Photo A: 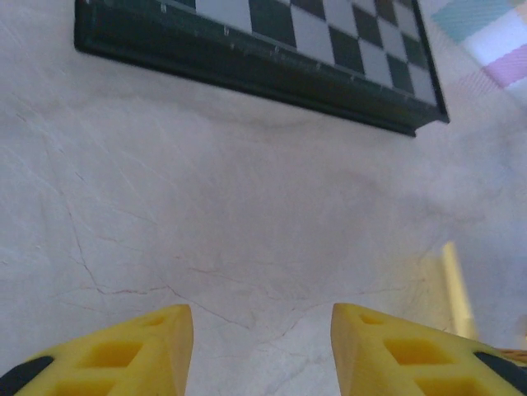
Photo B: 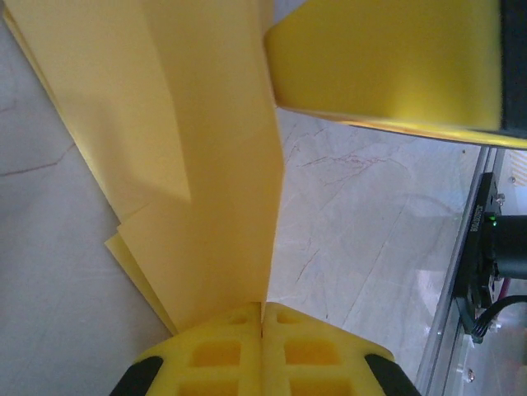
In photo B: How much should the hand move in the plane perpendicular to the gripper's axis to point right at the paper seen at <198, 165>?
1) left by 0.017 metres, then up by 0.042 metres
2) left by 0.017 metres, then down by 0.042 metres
1
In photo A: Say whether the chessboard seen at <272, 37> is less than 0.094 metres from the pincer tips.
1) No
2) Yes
1
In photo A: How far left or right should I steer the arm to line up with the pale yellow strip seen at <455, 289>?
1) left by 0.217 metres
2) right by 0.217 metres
2
